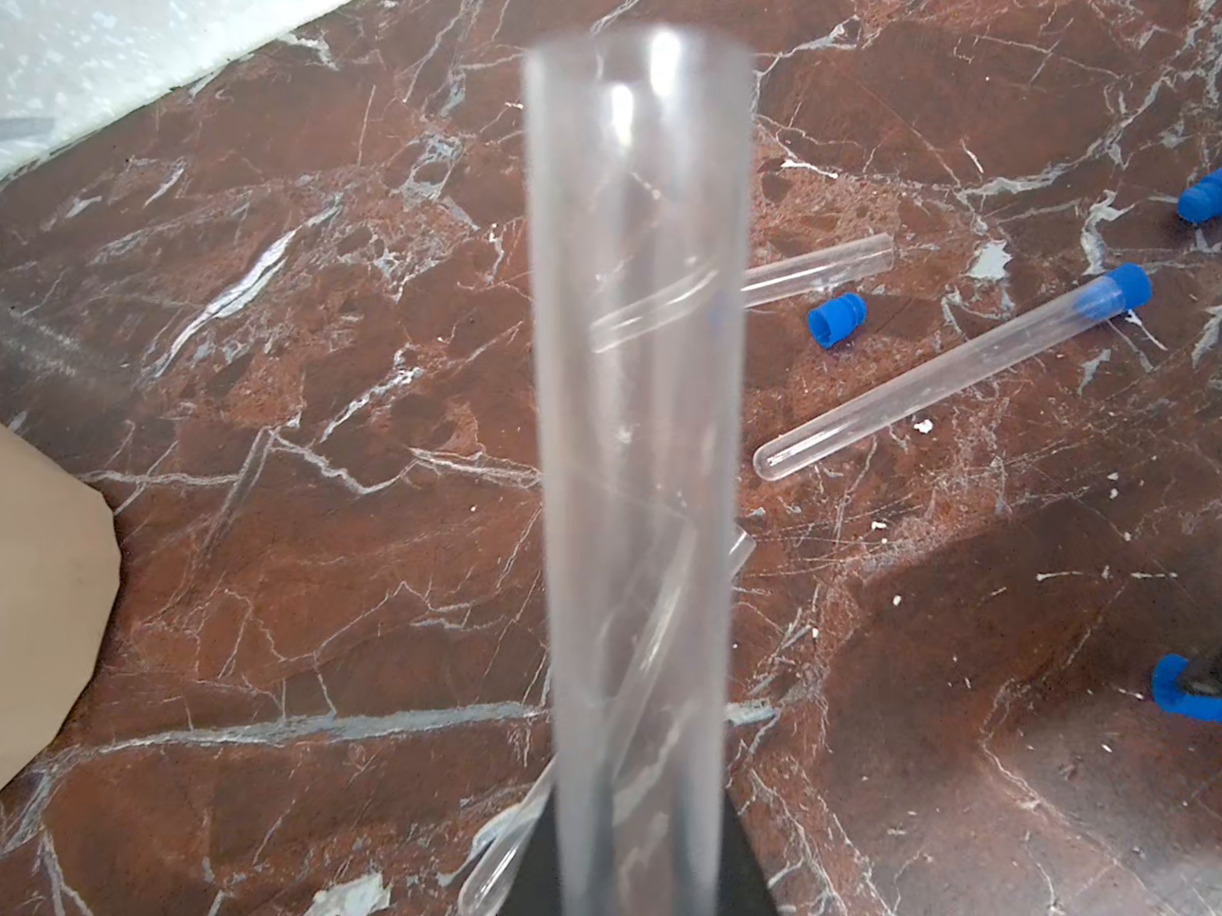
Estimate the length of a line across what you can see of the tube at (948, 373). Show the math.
Actual size ≈ 16.0 cm
Edge pixels: (755, 467), (1147, 277)
Size in pixels = √((1147 − 755)² + (467 − 277)²) = 436 px
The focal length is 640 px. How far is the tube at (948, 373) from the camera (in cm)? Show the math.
Depth = focal length × actual size ÷ size in pixels = 640 × 16.0 ÷ 436 = 23.5 cm
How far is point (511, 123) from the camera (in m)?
0.352
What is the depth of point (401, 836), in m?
0.225
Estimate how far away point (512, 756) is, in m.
0.228
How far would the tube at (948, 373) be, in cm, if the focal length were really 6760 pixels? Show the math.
Depth = focal length × actual size ÷ size in pixels = 6760 × 16.0 ÷ 436 = 248.1 cm
